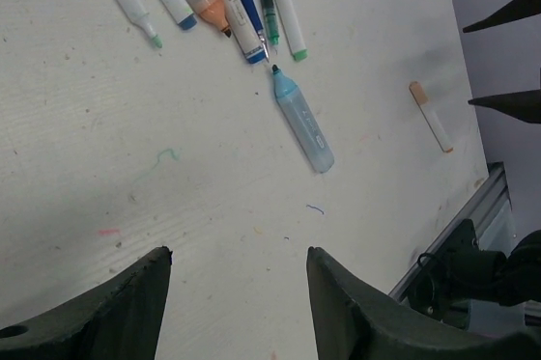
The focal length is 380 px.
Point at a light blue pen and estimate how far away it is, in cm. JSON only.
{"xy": [288, 95], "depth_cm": 30.9}
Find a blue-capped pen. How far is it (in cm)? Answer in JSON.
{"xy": [247, 4], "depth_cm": 29.1}
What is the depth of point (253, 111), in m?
0.300
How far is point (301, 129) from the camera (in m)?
0.322
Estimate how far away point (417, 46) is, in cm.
49.5
